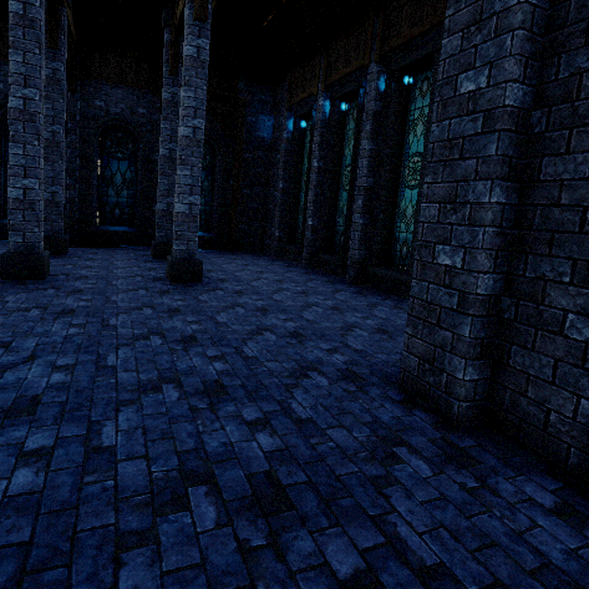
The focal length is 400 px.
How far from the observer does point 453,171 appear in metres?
3.44

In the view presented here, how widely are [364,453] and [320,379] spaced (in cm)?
133

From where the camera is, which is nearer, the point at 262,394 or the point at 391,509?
the point at 391,509

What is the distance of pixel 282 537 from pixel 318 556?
0.21 m

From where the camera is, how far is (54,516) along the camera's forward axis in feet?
7.11

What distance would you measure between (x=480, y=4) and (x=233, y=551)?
14.0ft

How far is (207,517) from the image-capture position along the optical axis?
225 centimetres

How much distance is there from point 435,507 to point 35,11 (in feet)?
31.3

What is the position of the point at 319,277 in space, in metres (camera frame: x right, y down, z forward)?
(0.74, -0.55, 11.74)

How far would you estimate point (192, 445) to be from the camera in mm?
2890

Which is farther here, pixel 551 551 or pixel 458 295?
pixel 458 295

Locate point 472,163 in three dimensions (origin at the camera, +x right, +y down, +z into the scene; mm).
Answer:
(1493, -1103, 3260)

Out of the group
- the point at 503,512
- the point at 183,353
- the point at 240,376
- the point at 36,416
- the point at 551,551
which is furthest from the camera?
the point at 183,353

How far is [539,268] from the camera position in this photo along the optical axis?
3055mm

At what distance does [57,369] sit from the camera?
155 inches

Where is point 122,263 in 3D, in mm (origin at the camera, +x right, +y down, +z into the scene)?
(-4716, -890, 10975)

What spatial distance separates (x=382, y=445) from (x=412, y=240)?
21.6 ft

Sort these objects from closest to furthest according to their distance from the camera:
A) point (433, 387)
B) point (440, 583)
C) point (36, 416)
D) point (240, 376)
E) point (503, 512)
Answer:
point (440, 583) → point (503, 512) → point (36, 416) → point (433, 387) → point (240, 376)

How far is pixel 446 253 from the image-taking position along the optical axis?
3.54 metres

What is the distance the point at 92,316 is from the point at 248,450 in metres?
3.91

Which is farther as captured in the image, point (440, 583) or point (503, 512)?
point (503, 512)

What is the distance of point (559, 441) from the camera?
9.71 feet

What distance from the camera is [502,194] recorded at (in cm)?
313
